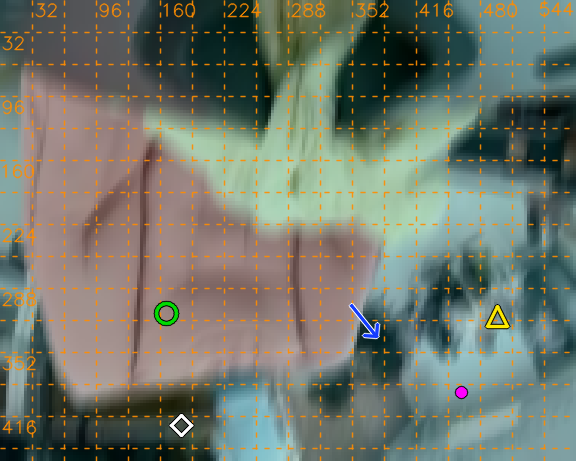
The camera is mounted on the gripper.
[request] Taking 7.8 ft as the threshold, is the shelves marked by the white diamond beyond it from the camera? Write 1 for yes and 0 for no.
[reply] 0
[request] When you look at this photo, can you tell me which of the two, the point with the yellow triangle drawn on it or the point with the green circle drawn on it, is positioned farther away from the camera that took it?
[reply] the point with the yellow triangle drawn on it
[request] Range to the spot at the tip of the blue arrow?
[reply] ~10.2 ft
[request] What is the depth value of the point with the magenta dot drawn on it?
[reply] ~11.2 ft
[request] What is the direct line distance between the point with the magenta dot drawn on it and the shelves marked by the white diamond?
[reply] ~17.5 ft
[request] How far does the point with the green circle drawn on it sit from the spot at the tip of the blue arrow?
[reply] ~11.2 ft
